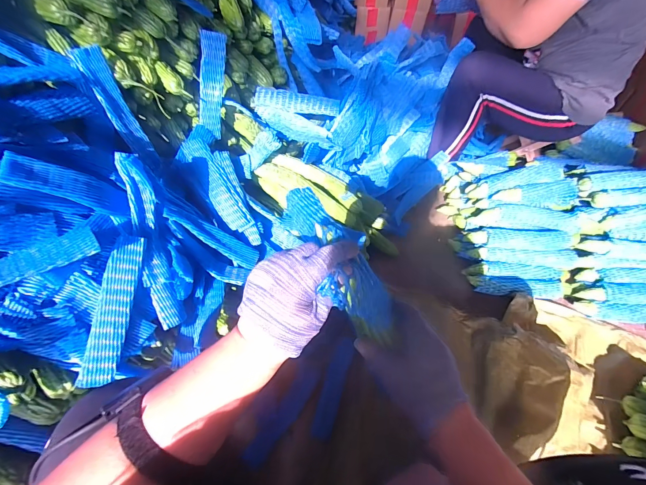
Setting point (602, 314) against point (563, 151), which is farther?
point (563, 151)

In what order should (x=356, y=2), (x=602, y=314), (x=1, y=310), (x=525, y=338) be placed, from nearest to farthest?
(x=1, y=310) < (x=525, y=338) < (x=602, y=314) < (x=356, y=2)

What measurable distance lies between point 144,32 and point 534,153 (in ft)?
4.38

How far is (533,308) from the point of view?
2.856 feet

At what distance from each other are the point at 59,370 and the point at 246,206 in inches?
18.29

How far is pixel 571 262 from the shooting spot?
2.948 feet

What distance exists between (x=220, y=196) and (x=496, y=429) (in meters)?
0.83

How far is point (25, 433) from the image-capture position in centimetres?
52.0

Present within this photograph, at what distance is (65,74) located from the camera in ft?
1.84

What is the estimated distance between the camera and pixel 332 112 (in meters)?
0.89

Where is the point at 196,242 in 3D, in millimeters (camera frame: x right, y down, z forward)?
(-271, -1, 652)

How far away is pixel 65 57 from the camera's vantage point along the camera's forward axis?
0.60m

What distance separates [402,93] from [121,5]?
77.4 cm

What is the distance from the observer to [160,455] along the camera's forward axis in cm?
25.1

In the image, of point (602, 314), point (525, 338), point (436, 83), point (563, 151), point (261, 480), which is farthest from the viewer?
point (563, 151)

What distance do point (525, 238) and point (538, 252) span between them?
0.06 m

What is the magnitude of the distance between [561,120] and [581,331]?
0.62m

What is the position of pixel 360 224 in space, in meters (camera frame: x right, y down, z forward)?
(0.113, -0.054, 0.925)

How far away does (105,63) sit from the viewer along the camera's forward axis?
0.62m

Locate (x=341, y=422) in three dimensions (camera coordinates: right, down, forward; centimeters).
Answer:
(4.2, 41.2, 70.4)

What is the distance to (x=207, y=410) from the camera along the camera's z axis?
26.6cm

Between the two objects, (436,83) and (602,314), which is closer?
(602,314)

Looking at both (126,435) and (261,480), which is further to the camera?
(261,480)
